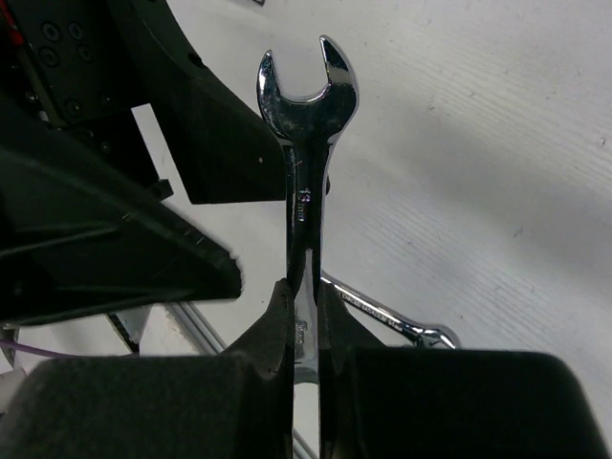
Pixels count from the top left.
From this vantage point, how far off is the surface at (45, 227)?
104 millimetres

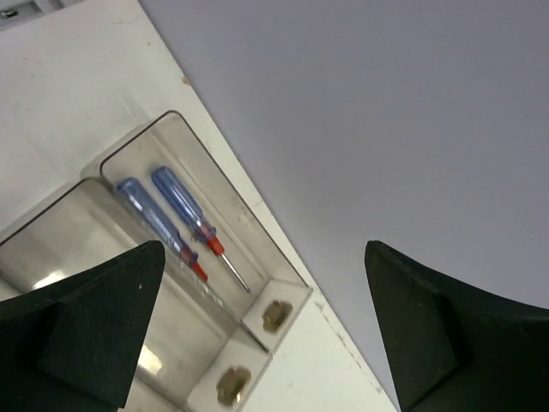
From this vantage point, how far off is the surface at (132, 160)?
294 millimetres

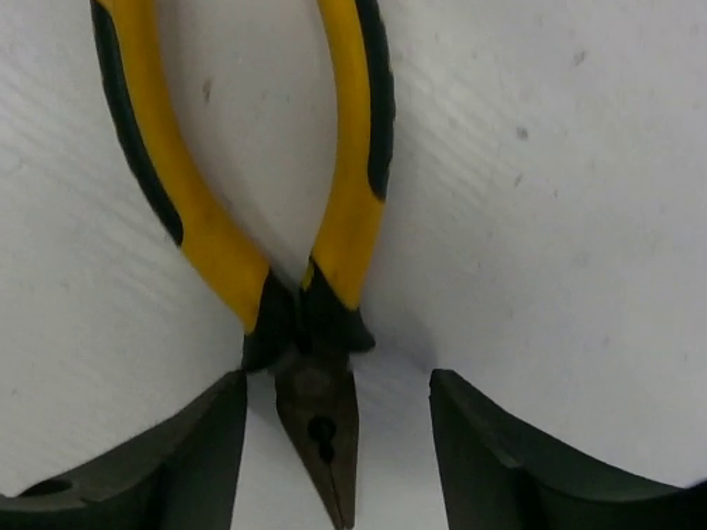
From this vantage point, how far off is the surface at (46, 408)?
145 millimetres

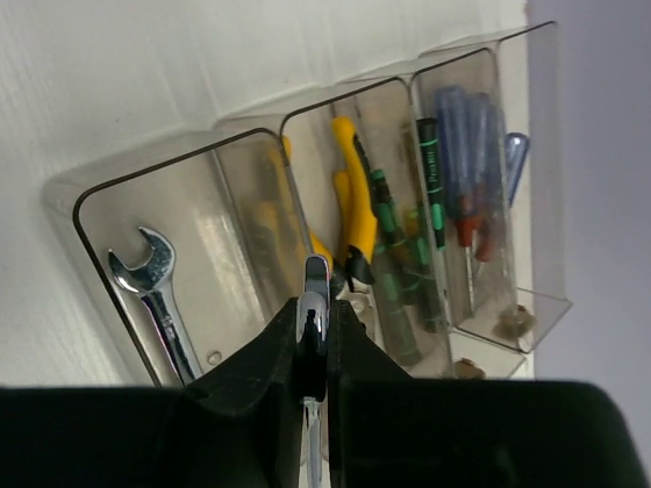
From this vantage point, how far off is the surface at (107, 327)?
207 millimetres

